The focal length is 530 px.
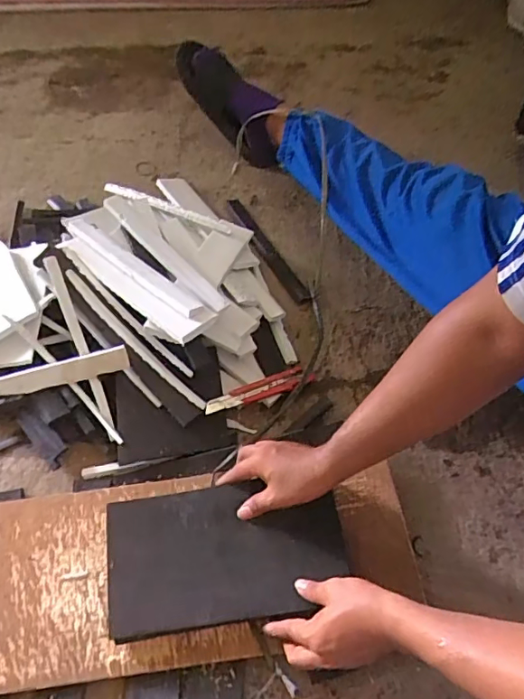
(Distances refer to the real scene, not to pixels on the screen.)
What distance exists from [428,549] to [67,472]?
0.50m

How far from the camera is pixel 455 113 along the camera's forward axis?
3.804 ft

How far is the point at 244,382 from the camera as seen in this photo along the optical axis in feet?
2.62

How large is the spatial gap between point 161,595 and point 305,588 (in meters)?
0.17

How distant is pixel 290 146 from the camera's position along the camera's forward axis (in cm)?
92.3

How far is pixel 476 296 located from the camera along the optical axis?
0.47 metres

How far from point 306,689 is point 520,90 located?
1283 mm

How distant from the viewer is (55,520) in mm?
700

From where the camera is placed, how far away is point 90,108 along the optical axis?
110.4 cm

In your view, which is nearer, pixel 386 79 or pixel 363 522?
pixel 363 522

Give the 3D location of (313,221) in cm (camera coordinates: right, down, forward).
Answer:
(9.2, -23.1, 94.9)

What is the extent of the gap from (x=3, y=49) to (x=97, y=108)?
1.273 feet

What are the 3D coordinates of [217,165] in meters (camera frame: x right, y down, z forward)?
(-0.087, -0.359, 1.027)

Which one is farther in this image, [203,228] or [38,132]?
[38,132]

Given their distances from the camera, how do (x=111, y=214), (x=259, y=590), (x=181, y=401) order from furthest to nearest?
1. (x=111, y=214)
2. (x=181, y=401)
3. (x=259, y=590)

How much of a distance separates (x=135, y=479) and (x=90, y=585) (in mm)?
142

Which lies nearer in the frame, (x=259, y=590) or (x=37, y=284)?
(x=259, y=590)

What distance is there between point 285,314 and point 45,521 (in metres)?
0.46

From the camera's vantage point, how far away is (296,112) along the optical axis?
91.3 centimetres

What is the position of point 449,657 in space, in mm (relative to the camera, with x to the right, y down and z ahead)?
(160, 263, 449)

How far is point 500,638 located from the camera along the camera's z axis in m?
0.44

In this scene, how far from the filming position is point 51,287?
2.583 ft

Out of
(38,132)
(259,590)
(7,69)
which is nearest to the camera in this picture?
(259,590)
